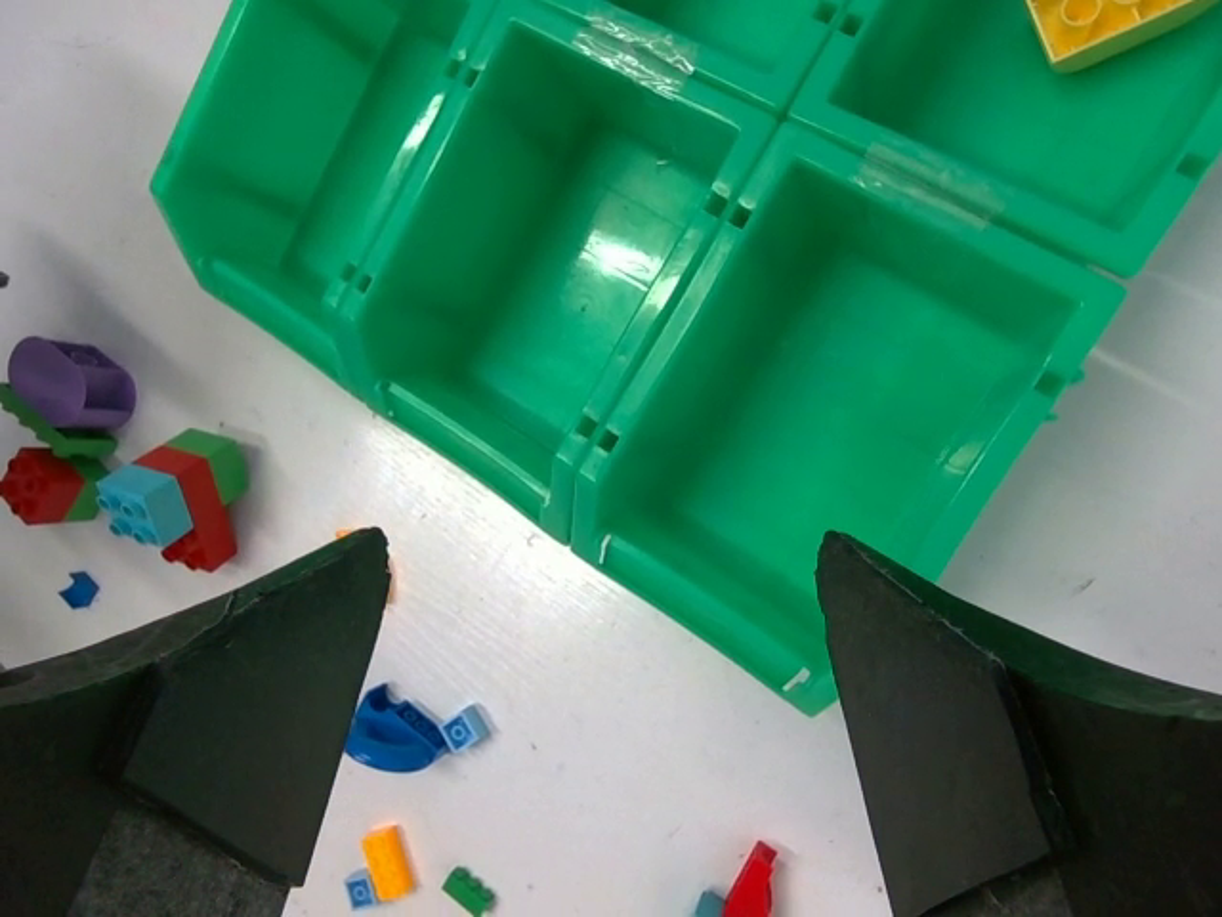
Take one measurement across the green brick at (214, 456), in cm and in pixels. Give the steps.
True size ≈ 4.1 cm
Endpoints: (189, 430), (245, 488)
Size in the image = √((245 − 189)² + (488 − 430)²) = 81 px
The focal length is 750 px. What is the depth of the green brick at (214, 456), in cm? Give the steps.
Depth = focal length × true size / size in the image = 750 × 4.1 / 81 = 38.0 cm
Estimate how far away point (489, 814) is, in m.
0.368
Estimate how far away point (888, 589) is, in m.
0.109
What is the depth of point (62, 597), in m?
0.443
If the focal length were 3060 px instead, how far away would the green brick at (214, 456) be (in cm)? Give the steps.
Depth = focal length × true size / size in the image = 3060 × 4.1 / 81 = 154.9 cm
